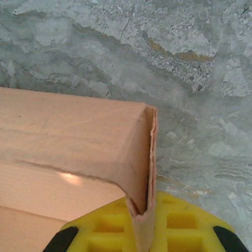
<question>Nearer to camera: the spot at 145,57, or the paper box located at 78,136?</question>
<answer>the paper box located at 78,136</answer>
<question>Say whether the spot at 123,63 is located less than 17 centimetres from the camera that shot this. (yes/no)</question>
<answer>yes</answer>
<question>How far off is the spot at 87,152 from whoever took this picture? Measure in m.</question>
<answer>0.073 metres</answer>
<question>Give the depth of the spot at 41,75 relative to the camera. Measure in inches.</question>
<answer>5.2 inches</answer>
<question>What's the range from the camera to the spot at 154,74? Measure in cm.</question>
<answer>11.3 centimetres</answer>
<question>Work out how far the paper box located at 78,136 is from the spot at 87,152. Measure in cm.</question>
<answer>1.0 centimetres</answer>
